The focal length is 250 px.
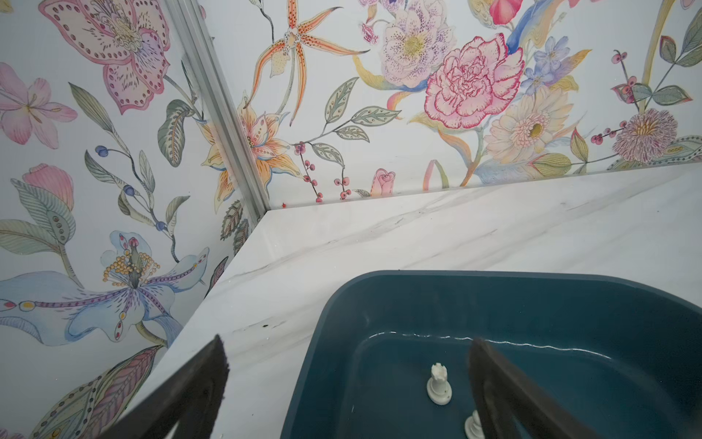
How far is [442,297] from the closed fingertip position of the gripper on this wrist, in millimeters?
145

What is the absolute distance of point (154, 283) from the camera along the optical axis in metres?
0.327

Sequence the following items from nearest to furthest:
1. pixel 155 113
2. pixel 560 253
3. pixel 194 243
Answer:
pixel 560 253, pixel 155 113, pixel 194 243

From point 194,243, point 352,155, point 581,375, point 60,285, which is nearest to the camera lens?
point 581,375

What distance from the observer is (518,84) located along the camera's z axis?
1.363ft

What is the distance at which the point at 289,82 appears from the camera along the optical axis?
447 millimetres

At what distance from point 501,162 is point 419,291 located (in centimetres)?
37.7

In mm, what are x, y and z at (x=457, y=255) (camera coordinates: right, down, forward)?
(139, 50, 314)

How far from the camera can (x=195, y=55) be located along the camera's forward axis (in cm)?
41.1

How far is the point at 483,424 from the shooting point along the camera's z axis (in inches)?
3.34

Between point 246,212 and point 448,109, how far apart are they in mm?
448

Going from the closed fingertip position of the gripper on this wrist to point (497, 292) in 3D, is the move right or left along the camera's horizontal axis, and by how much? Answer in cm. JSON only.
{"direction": "right", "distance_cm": 12.1}

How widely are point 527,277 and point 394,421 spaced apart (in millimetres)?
143

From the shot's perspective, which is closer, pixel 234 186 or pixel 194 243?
pixel 194 243

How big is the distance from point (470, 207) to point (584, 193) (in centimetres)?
16.3

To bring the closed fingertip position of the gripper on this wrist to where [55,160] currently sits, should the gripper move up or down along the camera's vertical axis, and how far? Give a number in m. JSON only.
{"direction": "up", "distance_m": 0.099}

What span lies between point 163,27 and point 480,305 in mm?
537

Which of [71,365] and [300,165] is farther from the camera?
[300,165]

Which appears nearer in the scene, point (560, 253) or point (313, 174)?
point (560, 253)

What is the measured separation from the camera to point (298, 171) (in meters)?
0.526

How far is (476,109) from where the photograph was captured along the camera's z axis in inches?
17.27

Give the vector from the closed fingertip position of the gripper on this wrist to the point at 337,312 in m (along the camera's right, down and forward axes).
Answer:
(-0.008, 0.026, 0.110)

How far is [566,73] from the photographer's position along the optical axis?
402 mm

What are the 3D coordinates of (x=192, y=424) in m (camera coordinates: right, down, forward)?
(-0.050, 0.063, 0.079)

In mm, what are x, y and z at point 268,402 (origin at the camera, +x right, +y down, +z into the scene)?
(-69, 152, 212)

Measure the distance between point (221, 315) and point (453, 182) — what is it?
0.452 metres

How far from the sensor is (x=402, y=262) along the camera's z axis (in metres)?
0.321
